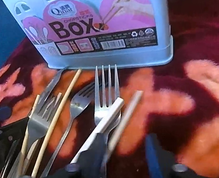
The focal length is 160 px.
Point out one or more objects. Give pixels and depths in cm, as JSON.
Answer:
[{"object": "forks", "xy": [102, 113], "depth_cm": 15.3}]

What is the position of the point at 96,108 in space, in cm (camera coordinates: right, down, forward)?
(-1.3, 1.9, 15.7)

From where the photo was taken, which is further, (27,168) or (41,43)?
(41,43)

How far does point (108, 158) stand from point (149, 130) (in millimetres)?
42

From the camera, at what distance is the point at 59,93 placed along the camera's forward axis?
19.2 centimetres

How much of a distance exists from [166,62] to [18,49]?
35.1cm

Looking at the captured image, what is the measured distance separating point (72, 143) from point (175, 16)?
0.244 meters

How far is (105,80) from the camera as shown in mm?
183

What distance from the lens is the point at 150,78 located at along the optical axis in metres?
0.167

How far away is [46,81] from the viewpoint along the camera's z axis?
220mm

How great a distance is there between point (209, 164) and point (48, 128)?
156 millimetres

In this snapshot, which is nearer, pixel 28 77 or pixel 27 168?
pixel 27 168

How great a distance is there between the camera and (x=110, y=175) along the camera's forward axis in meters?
0.116

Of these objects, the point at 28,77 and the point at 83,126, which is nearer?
the point at 83,126

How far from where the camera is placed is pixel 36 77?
239 millimetres

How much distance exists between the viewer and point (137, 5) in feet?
0.428

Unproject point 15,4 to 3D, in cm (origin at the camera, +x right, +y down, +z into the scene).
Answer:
(-11.8, -10.4, 15.3)

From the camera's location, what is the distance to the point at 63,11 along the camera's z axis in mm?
147
